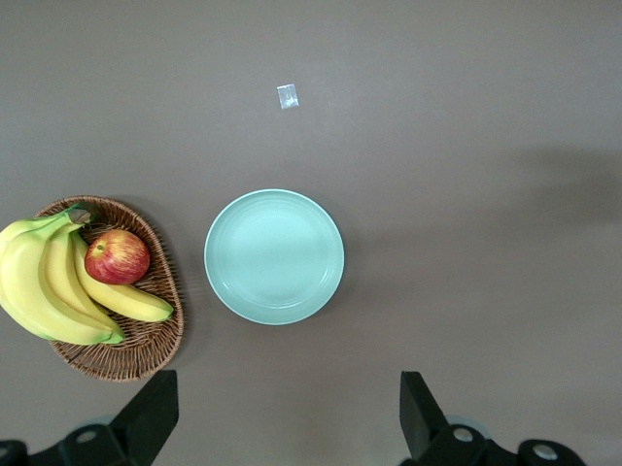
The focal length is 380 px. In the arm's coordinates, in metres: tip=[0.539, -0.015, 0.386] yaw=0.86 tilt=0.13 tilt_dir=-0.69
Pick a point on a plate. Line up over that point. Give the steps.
Plate: pixel (273, 243)
Where the gripper would land: (305, 222)
Offset right in the image ~ -0.048 m
Offset up in the image ~ -0.029 m
Image right, in the arm's axes = (cos(yaw), sin(yaw)) = (cos(0.86), sin(0.86)) = (0.652, 0.758)
Image up, in the arm's axes = (-sin(yaw), cos(yaw)) = (-0.758, 0.652)
Move = offset right * image right + offset up * image up = -0.048 * (0.652, 0.758) + (-0.029) * (-0.758, 0.652) = (-0.009, -0.055) m
Target = tip + move = (0.539, -0.015) + (-0.009, -0.055) = (0.530, -0.070) m
Distance to move = sqrt((-0.009)**2 + (-0.055)**2) = 0.056 m
Lined up to begin with (within 0.02 m)? 0.056 >= 0.02, so no
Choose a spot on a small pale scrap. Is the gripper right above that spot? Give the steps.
Small pale scrap: pixel (288, 97)
Where the gripper would land: (305, 222)
Offset right in the image ~ -0.020 m
Offset up in the image ~ 0.172 m
Image right, in the arm's axes = (cos(yaw), sin(yaw)) = (cos(0.86), sin(0.86)) = (0.652, 0.758)
Image up, in the arm's axes = (-sin(yaw), cos(yaw)) = (-0.758, 0.652)
Move = offset right * image right + offset up * image up = -0.020 * (0.652, 0.758) + 0.172 * (-0.758, 0.652) = (-0.143, 0.097) m
Target = tip + move = (0.539, -0.015) + (-0.143, 0.097) = (0.396, 0.082) m
Distance to move = sqrt((-0.143)**2 + 0.097**2) = 0.173 m
Lined up (within 0.02 m)? 0.173 >= 0.02, so no
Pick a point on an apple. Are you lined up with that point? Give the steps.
Apple: pixel (118, 257)
Where the gripper would land: (305, 222)
Offset right in the image ~ -0.239 m
Offset up in the image ~ -0.028 m
Image right, in the arm's axes = (cos(yaw), sin(yaw)) = (cos(0.86), sin(0.86)) = (0.652, 0.758)
Image up, in the arm's axes = (-sin(yaw), cos(yaw)) = (-0.758, 0.652)
Move = offset right * image right + offset up * image up = -0.239 * (0.652, 0.758) + (-0.028) * (-0.758, 0.652) = (-0.135, -0.199) m
Target = tip + move = (0.539, -0.015) + (-0.135, -0.199) = (0.404, -0.214) m
Distance to move = sqrt((-0.135)**2 + (-0.199)**2) = 0.240 m
Lined up (within 0.02 m)? 0.240 >= 0.02, so no
